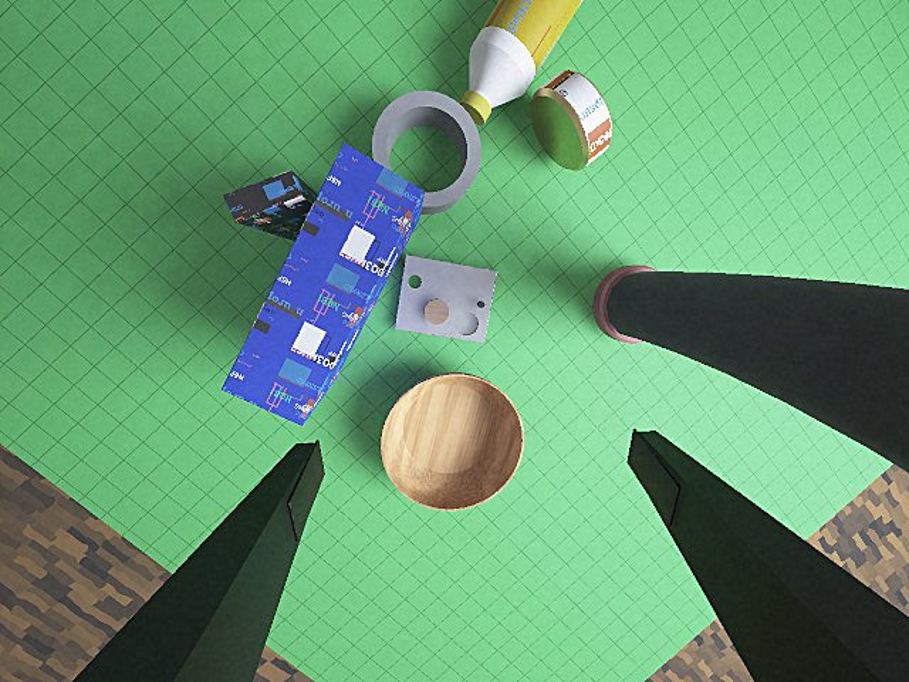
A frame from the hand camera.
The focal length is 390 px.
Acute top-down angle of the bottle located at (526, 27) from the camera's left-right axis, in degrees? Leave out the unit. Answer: 57
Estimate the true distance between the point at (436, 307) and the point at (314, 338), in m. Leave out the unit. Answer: 0.163
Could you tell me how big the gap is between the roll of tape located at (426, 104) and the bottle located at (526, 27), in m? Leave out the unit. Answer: 0.006
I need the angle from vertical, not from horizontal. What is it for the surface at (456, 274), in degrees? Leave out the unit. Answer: 90
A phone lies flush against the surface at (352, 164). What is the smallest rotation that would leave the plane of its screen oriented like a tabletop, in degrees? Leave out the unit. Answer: 0
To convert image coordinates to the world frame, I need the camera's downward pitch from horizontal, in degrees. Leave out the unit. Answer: 79
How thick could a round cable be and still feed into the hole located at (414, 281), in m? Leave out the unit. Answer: 0.015
